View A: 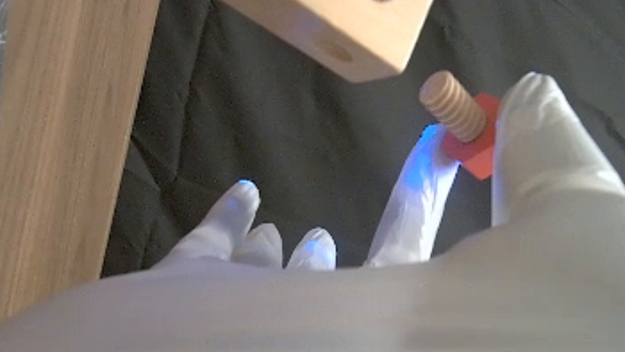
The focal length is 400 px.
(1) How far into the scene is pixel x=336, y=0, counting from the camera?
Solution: 9.5 centimetres
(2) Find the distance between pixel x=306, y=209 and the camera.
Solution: 55.0 centimetres
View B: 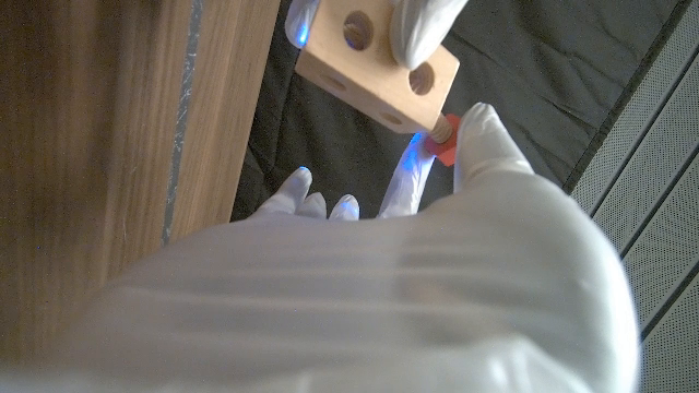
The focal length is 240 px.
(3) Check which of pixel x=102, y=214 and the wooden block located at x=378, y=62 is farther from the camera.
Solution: pixel x=102, y=214
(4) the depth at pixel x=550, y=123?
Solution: 59.6 centimetres
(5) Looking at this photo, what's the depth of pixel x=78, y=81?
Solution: 14.5 centimetres
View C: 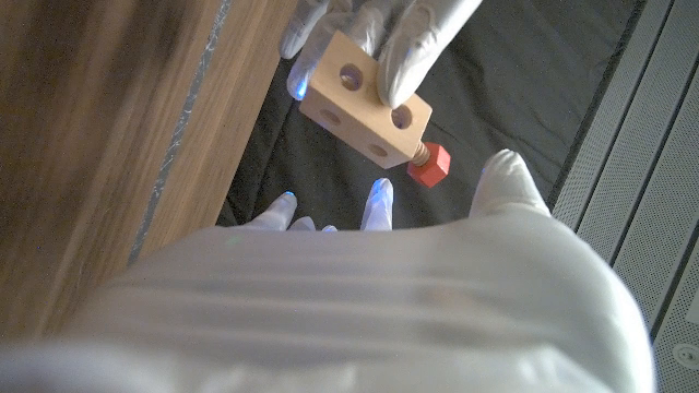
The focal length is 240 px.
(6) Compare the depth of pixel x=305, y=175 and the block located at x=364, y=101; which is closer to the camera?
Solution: the block located at x=364, y=101
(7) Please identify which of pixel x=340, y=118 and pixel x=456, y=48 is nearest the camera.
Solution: pixel x=340, y=118
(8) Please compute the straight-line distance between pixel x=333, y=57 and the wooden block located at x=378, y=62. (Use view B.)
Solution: 1.7 centimetres
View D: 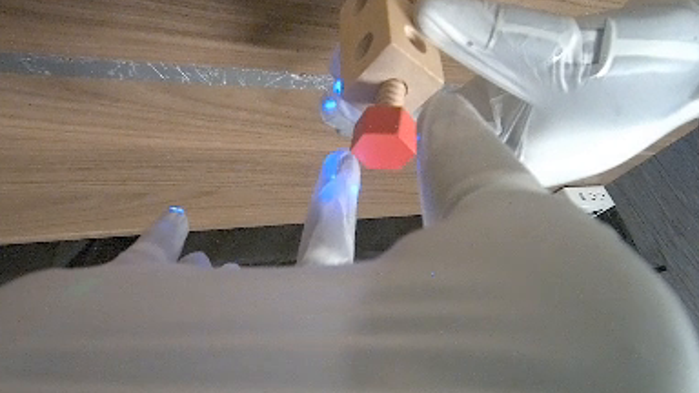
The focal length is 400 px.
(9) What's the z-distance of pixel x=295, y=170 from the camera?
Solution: 50.4 centimetres
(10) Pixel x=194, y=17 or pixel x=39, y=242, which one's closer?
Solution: pixel x=194, y=17
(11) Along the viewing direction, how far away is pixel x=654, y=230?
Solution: 188.5 centimetres
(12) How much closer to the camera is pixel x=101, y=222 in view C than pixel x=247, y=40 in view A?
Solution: 30.1 centimetres
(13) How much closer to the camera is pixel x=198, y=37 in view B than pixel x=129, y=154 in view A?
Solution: 27.6 centimetres
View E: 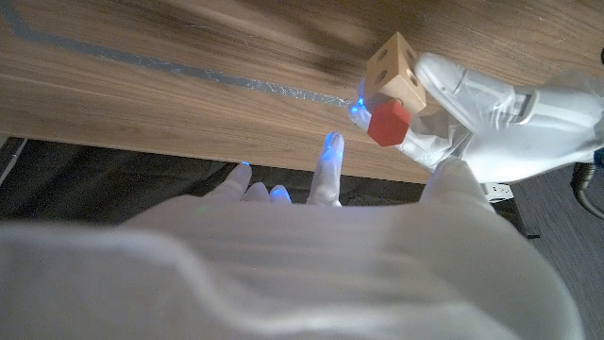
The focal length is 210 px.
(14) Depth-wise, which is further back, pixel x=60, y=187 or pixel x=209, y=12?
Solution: pixel x=60, y=187
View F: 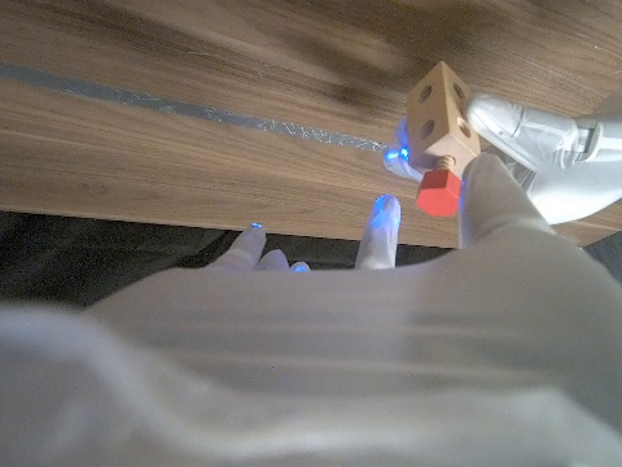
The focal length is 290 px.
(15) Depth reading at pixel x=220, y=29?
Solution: 27.4 centimetres
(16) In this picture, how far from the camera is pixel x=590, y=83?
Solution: 32.8 centimetres
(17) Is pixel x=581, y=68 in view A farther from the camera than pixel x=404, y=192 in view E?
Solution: no
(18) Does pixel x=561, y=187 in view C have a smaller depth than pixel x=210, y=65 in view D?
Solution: no
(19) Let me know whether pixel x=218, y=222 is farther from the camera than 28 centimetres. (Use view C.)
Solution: yes
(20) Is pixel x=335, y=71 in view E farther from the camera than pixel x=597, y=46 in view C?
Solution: no
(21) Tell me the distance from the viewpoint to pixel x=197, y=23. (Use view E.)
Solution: 24.6 centimetres
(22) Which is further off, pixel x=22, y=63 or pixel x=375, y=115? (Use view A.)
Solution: pixel x=375, y=115
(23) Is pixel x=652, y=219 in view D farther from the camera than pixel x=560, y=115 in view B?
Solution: yes
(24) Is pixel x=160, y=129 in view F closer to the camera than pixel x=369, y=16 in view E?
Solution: no
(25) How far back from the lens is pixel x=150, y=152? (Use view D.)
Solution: 38.4 centimetres
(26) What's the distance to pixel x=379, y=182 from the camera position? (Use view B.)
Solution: 57.8 centimetres
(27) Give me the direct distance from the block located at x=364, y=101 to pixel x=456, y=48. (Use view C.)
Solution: 63.5 centimetres
